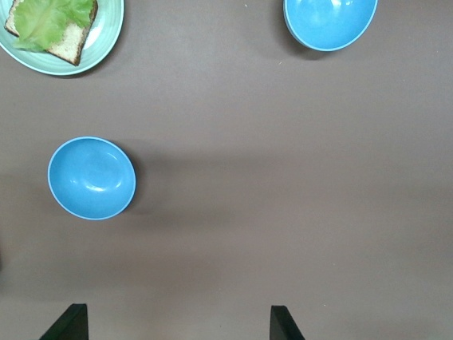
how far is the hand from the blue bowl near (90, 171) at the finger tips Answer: The gap is 0.412 m.
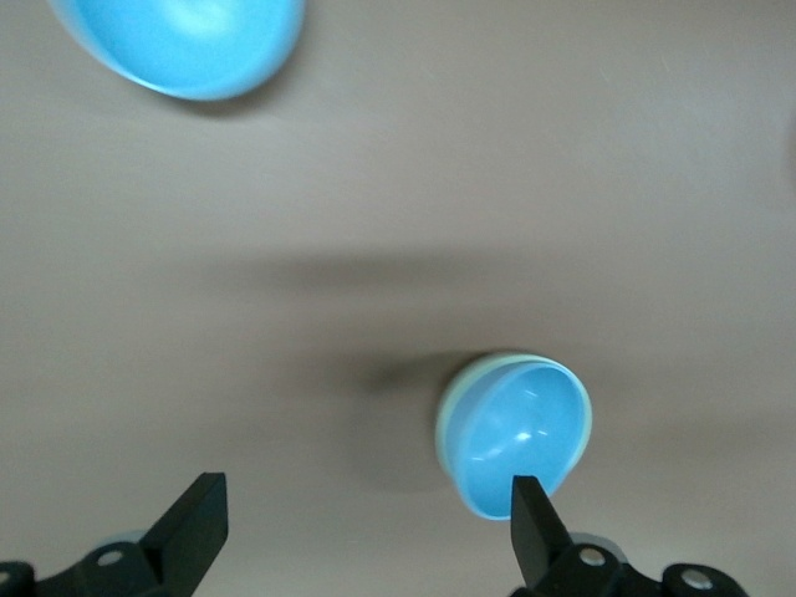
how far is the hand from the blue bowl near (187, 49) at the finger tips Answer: The gap is 0.321 m.
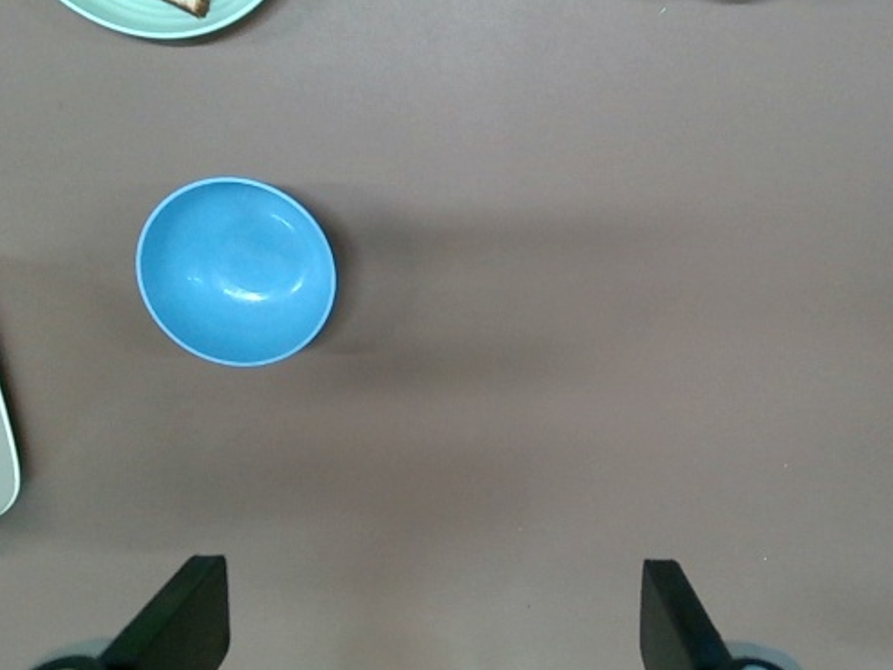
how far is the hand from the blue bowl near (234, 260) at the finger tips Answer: The gap is 0.412 m.
